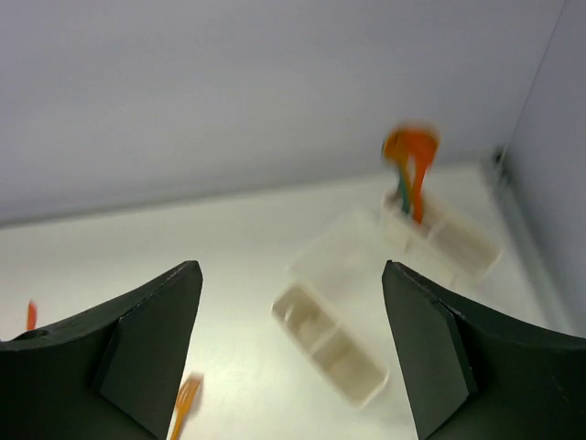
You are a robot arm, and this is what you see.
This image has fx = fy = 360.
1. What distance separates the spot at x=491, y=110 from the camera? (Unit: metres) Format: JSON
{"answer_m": 0.543}
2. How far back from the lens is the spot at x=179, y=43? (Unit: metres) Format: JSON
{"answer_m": 0.454}
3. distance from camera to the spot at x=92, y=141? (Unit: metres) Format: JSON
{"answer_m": 0.592}
